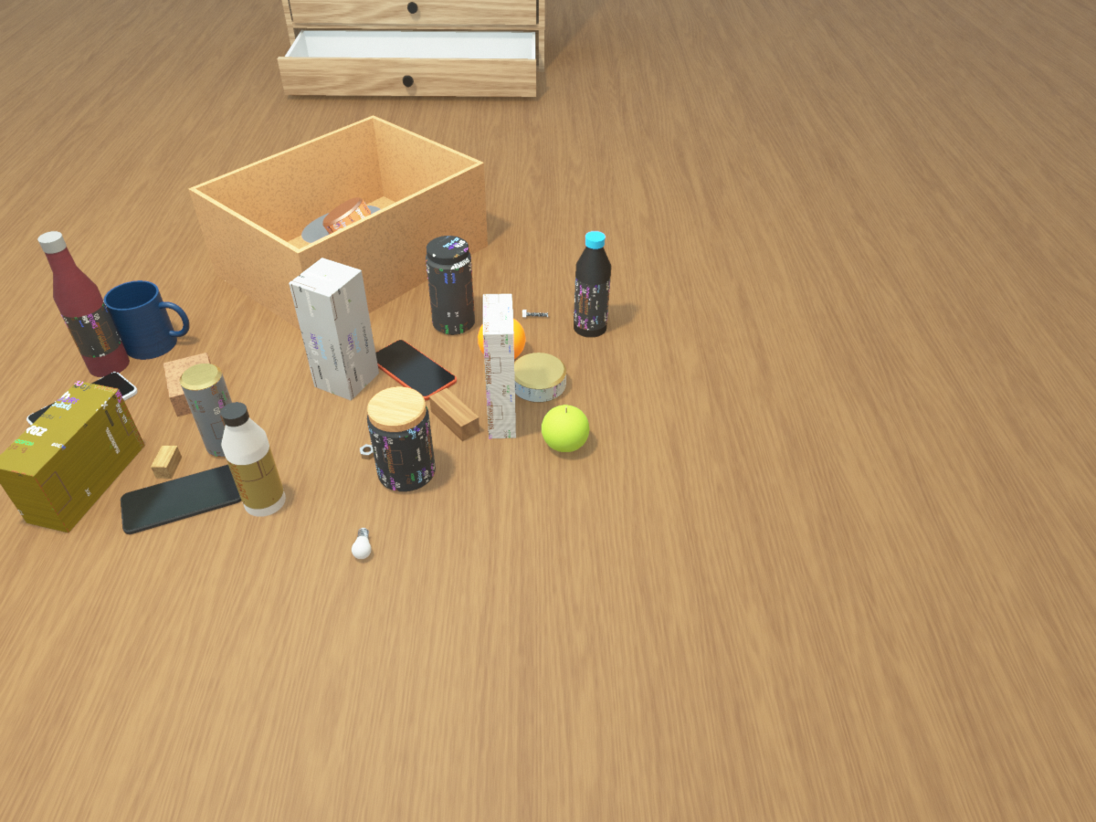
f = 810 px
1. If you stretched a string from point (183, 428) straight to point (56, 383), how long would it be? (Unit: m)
That's roughly 0.25 m.
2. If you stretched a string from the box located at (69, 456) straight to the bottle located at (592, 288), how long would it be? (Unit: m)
That's roughly 0.76 m.
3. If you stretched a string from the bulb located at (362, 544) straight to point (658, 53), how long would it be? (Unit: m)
That's roughly 1.86 m.
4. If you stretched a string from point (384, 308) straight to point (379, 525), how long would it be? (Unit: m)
That's roughly 0.48 m.
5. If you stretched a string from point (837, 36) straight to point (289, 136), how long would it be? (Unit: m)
That's roughly 1.65 m.
